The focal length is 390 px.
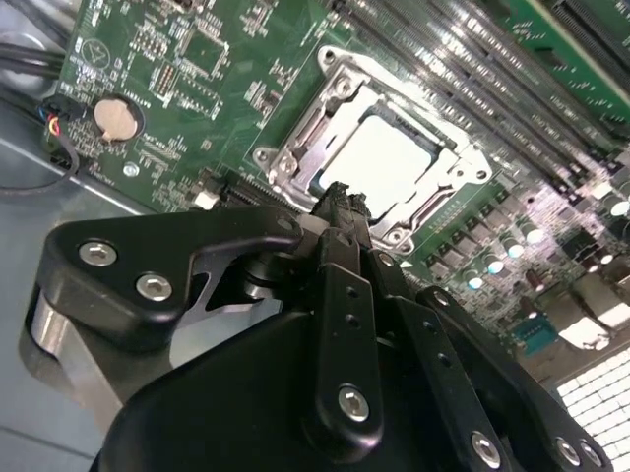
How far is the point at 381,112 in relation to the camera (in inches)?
6.84

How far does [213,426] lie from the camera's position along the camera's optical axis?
56 millimetres

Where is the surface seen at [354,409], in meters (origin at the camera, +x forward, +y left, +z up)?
(0.062, -0.007, -0.028)

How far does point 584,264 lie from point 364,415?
206 millimetres

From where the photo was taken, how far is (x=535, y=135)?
179 millimetres

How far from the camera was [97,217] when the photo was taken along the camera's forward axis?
193mm

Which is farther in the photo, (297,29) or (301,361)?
(297,29)

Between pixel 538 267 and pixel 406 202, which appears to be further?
pixel 538 267

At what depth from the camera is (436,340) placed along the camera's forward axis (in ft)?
0.292

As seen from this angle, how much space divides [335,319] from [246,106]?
0.131m

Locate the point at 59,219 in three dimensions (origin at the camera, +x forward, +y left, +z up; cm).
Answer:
(17.8, 11.7, 0.7)

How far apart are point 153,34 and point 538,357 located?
0.276 meters

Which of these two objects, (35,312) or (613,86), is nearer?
(35,312)

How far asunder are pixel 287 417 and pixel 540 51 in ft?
0.526

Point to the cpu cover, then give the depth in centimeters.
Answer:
(295, 147), 18.5 centimeters

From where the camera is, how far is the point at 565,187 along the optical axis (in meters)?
0.185

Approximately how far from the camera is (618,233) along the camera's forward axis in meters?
0.207

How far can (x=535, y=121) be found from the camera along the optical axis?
0.176 m
